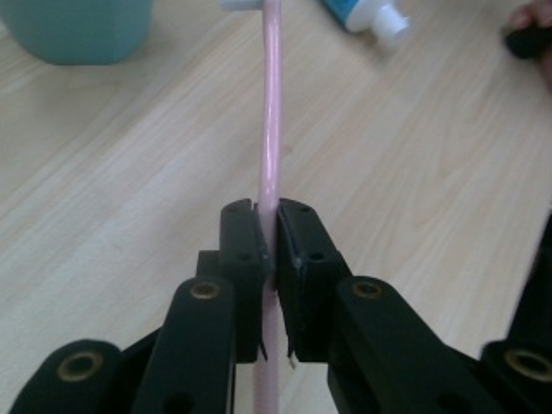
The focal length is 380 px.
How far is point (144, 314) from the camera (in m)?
0.154
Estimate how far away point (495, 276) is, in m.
0.206
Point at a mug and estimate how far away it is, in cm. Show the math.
Position in the image: (75, 31)
Endpoints: (11, 32), (145, 32)
Size in the image = 145 - 11 = 134 px
True size ~ 6.1 cm
Depth = focal length * true size / size in the image = 380 * 6.1 / 134 = 17.3 cm
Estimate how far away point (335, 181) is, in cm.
20.1
